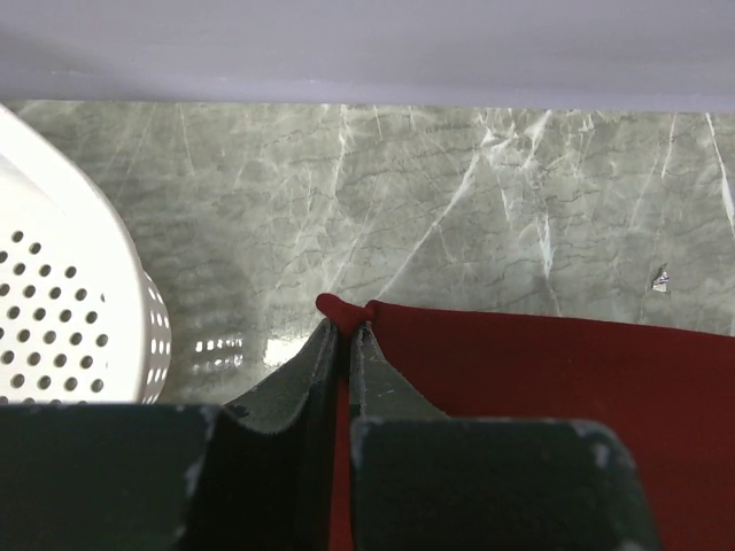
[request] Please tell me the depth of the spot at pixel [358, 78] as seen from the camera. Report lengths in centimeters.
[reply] I'd estimate 23.0 cm.
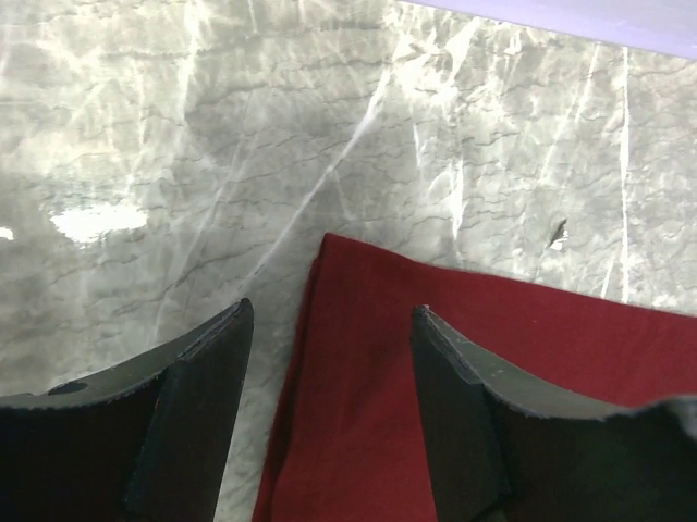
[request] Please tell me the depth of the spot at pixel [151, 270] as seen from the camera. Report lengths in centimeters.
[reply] I'd estimate 14.1 cm.
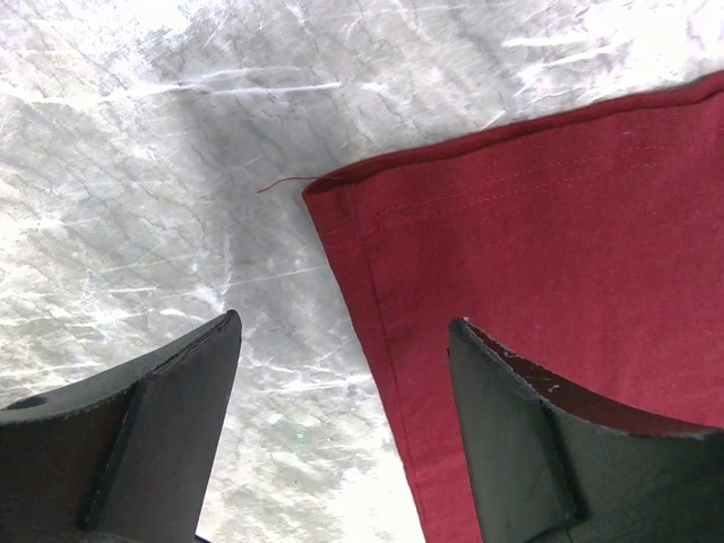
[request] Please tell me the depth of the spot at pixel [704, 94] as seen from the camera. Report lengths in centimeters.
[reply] I'd estimate 14.0 cm.
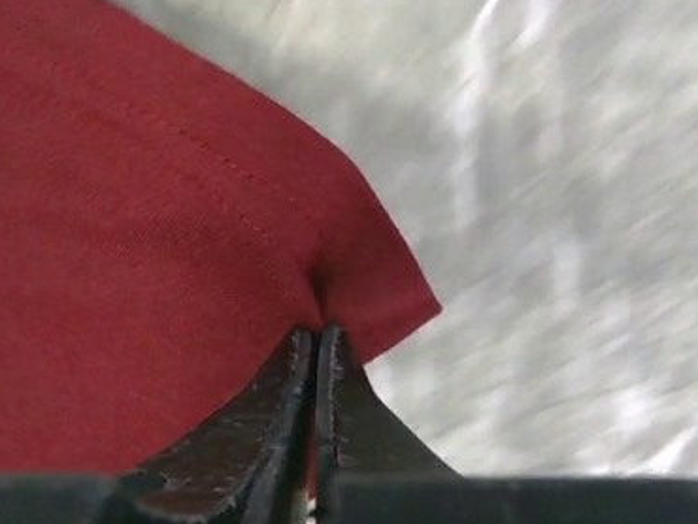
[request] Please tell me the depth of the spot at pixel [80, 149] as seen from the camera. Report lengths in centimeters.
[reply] I'd estimate 15.4 cm.
